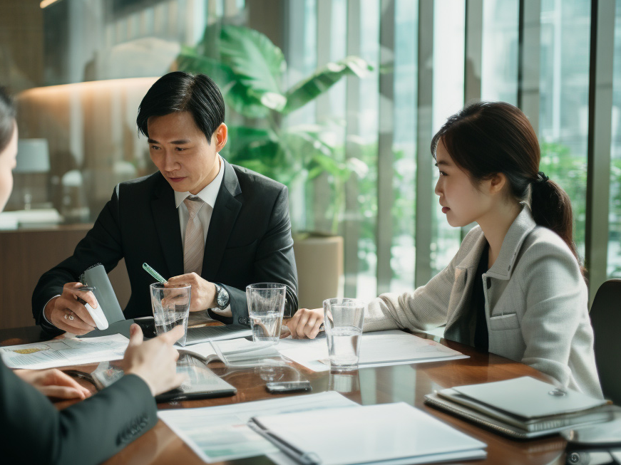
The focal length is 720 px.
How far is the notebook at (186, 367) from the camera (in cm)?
141.1
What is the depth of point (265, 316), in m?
1.678
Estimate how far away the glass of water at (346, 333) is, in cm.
155.8
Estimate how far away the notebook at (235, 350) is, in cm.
166.5
